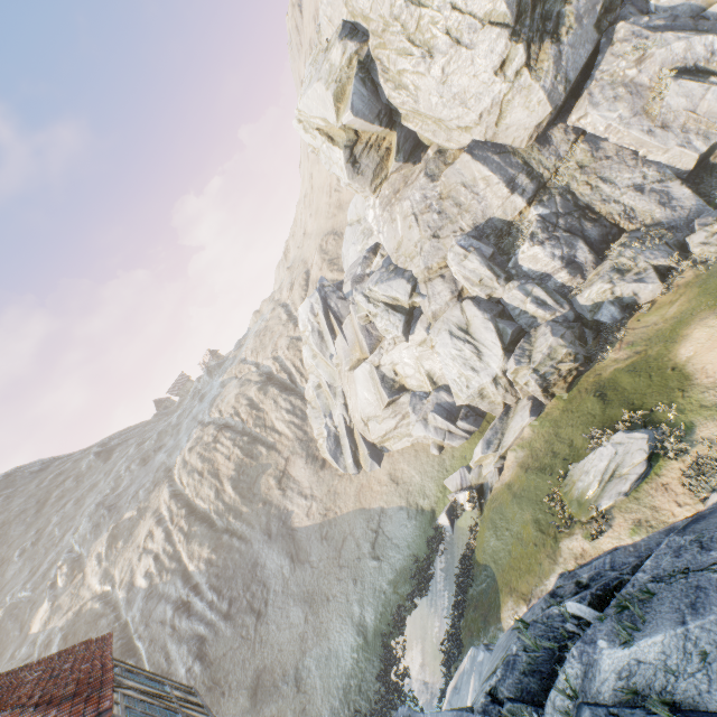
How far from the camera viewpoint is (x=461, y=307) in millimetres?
22422

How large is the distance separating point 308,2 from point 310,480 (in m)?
79.0

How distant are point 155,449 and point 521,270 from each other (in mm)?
63716

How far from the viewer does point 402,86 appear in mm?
21328

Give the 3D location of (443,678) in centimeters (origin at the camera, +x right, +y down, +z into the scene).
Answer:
(362, 1368, 1534)

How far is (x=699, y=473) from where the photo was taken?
32.9ft

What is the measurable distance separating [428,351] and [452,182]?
10.9 m

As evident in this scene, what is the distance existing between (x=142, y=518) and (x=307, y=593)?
30.5 m

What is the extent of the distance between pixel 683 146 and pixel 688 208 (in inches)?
108

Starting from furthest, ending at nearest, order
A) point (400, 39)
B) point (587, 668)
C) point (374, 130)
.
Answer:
point (374, 130), point (400, 39), point (587, 668)

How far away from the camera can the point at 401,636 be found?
18.2 meters

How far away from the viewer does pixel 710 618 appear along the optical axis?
2832 mm

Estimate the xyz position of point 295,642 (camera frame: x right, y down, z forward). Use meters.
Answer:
(-4.08, 18.32, 23.12)

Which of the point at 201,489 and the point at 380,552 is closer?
the point at 380,552

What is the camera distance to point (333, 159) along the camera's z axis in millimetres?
27203

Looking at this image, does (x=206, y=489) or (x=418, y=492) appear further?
(x=206, y=489)

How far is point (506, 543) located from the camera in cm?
1529

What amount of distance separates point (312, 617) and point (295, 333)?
30.3 meters

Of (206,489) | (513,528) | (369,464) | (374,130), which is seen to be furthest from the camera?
(206,489)

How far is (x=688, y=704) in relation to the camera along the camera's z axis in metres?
2.84

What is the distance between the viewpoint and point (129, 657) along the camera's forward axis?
29.3 meters

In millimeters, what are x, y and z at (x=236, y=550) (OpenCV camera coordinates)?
(-10612, 16773, 31297)
